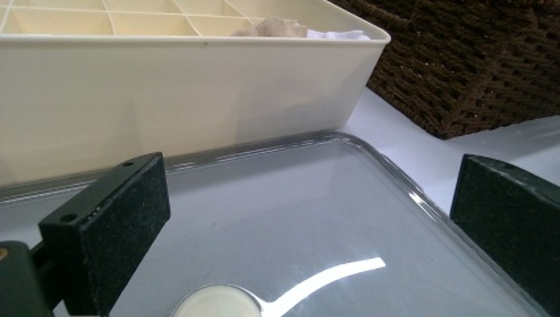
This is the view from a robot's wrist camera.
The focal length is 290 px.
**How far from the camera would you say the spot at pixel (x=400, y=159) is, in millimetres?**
Looks like 225mm.

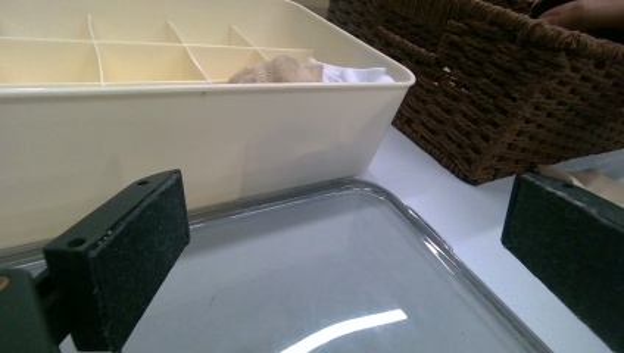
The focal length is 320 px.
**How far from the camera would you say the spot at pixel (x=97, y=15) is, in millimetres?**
Looks like 249mm.

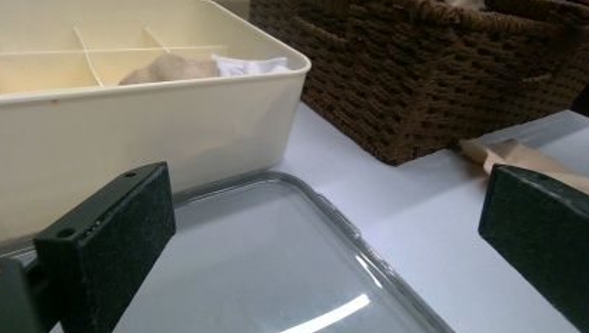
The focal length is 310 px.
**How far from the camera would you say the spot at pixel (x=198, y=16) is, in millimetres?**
Looks like 305mm.

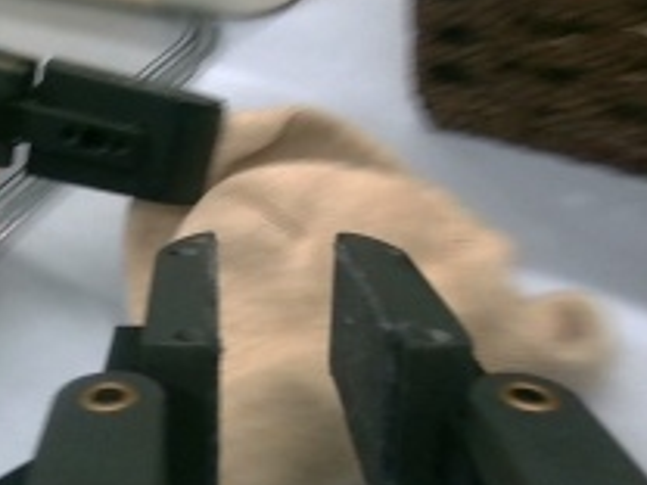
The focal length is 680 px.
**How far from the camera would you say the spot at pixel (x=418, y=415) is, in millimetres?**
Looks like 75mm.

